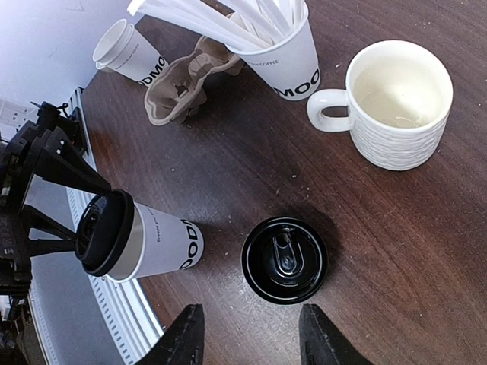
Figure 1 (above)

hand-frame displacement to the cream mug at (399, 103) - 16.0 cm to the right; 6.9 cm up; 18.5 cm forward
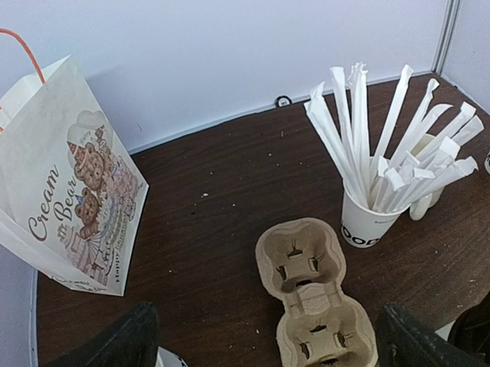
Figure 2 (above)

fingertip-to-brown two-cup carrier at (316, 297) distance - 21.5 cm
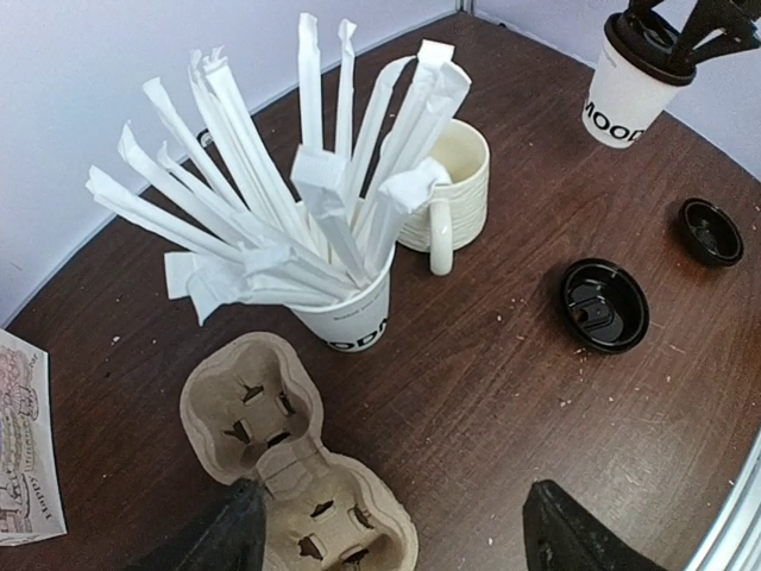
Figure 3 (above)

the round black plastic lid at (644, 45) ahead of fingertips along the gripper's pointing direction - 22.5 cm
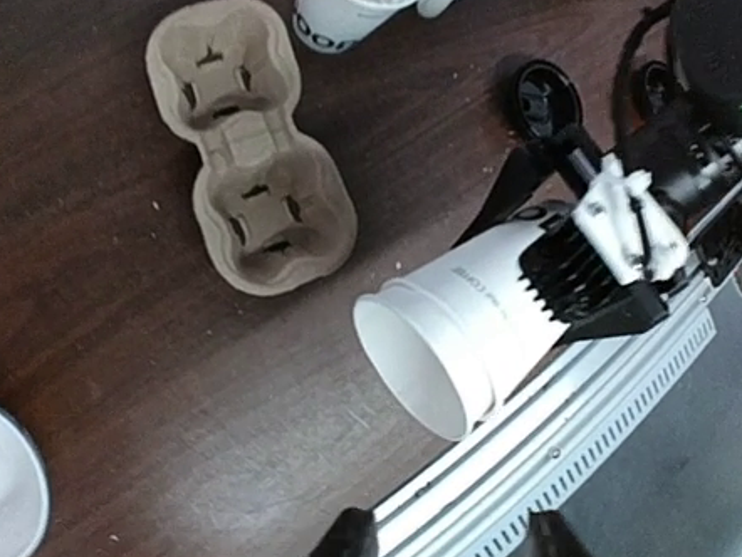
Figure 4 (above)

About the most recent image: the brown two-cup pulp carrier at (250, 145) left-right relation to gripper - Left
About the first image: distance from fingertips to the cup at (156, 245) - 16.4 cm
